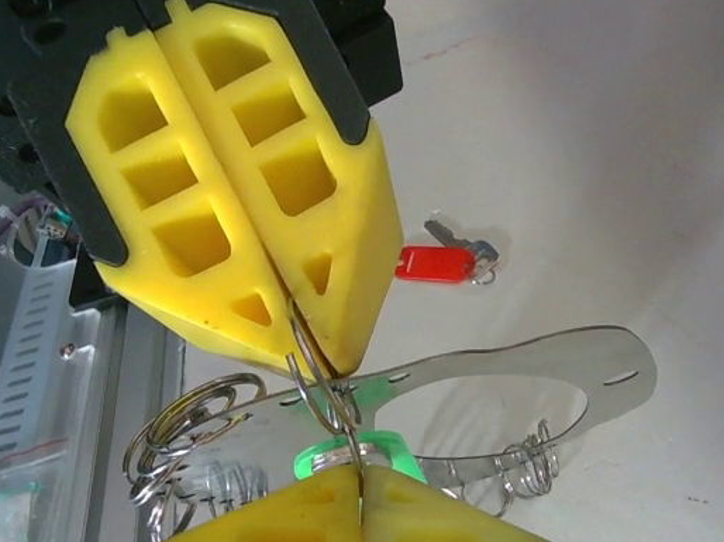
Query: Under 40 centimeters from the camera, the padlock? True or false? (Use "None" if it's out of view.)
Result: None
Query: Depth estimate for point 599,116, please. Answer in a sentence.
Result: I'd say 35.3 centimeters.
